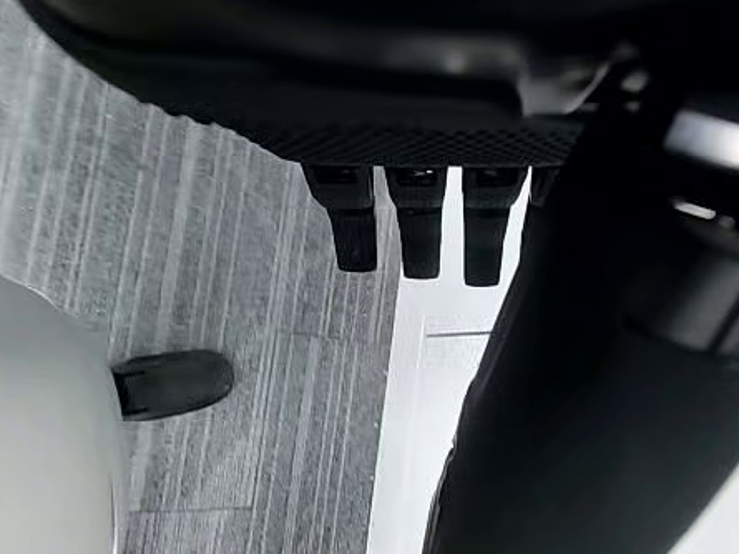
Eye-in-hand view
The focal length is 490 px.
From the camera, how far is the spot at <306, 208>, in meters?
0.673 m or so.
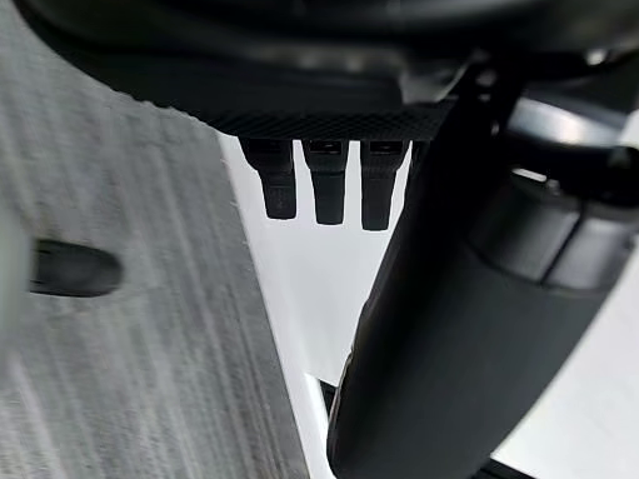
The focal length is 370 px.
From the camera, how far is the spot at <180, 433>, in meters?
0.613 m or so.
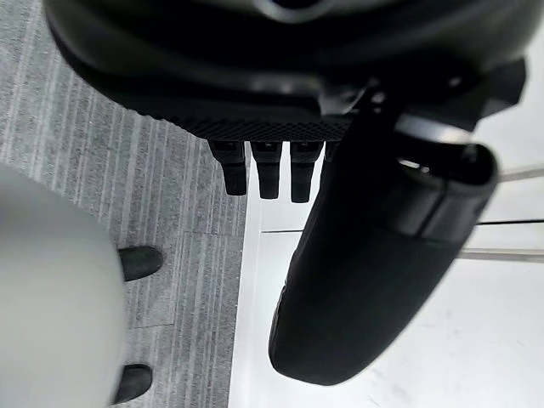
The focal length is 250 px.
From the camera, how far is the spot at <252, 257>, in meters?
0.628 m or so.
